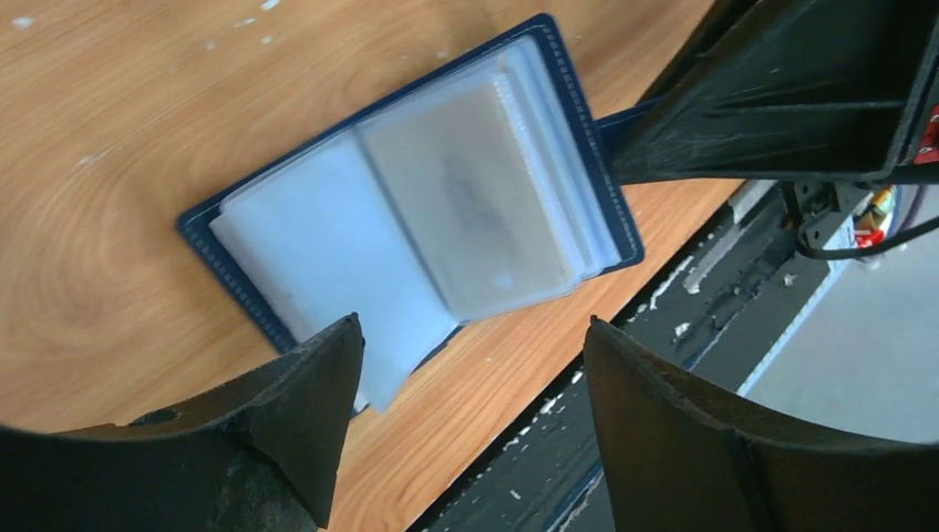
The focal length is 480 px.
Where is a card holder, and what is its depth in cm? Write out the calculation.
Location: (471, 183)
Endpoints: (258, 325), (597, 130)
Span in pixels = sqrt((597 - 258)**2 + (325 - 130)**2) = 391 px
True span ~ 14.2 cm
Distance from the camera = focal length * true span / span in pixels = 480 * 14.2 / 391 = 17.4 cm
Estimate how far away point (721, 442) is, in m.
0.07
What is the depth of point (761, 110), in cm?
14.4
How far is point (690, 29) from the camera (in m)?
0.27
